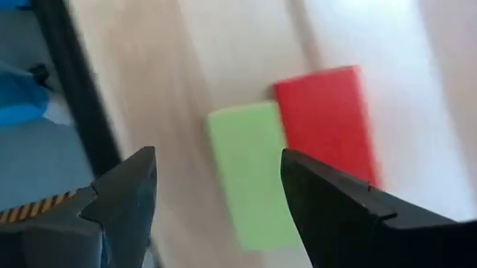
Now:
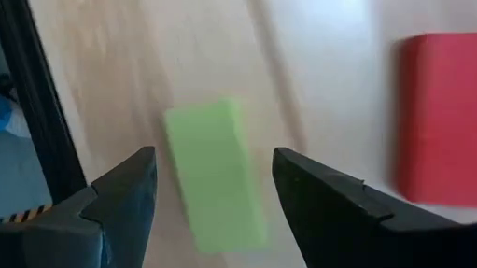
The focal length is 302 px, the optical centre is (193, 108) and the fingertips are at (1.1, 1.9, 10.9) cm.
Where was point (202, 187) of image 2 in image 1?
[245, 189]
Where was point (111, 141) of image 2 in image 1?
[153, 141]
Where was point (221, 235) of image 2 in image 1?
[264, 235]
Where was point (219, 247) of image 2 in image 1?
[259, 246]
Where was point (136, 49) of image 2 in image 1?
[176, 57]
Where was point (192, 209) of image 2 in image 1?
[235, 207]
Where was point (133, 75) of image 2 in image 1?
[174, 79]
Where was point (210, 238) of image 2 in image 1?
[250, 236]
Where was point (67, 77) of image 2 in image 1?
[110, 82]
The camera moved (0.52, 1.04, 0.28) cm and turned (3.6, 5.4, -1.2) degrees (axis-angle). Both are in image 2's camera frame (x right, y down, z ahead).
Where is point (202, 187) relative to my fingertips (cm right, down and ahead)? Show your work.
In image 1: (245, 189)
Lens distortion: small
With the camera's turn undone = (245, 189) rotated by (-3.6, -5.4, 1.2) degrees = (215, 209)
Parallax in y = 209 - 187 = 22 px
Pixels from centre = 209 - 108 = 101 px
Depth = (focal length * move down - pixels from centre * move ahead) / parallax = (302 * 1.04 - 101 * 0.28) / 22 = (314.08 - 28.28) / 22 = 285.8 / 22 = 13.0 cm
Right of the camera = (x - centre x) * depth / focal length = (202 - 193) * 13.0 / 302 = 0.4 cm
Down from the camera = (y - centre y) * depth / focal length = (187 - 108) * 13.0 / 302 = 3.4 cm
Offset = (right, down, depth) - fingertips = (0.4, 3.4, 13.0) - (1.1, 1.9, 10.9) = (-0.7, 1.5, 2.1) cm
Would the fingertips close on that exact spot? no
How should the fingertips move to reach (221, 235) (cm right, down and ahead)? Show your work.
In image 1: (264, 235)
Lens distortion: small
With the camera's turn undone = (264, 235) rotated by (-3.6, -5.4, 1.2) degrees = (233, 257)
Parallax in y = 257 - 235 = 22 px
Pixels from centre = 257 - 108 = 149 px
Depth = (focal length * move down - pixels from centre * move ahead) / parallax = (302 * 1.04 - 149 * 0.28) / 22 = (314.08 - 41.72) / 22 = 272.36 / 22 = 12.4 cm
Right of the camera = (x - centre x) * depth / focal length = (221 - 193) * 12.4 / 302 = 1.1 cm
Down from the camera = (y - centre y) * depth / focal length = (235 - 108) * 12.4 / 302 = 5.2 cm
Offset = (right, down, depth) - fingertips = (1.1, 5.2, 12.4) - (1.1, 1.9, 10.9) = (0.0, 3.3, 1.5) cm
Would the fingertips close on that exact spot? no
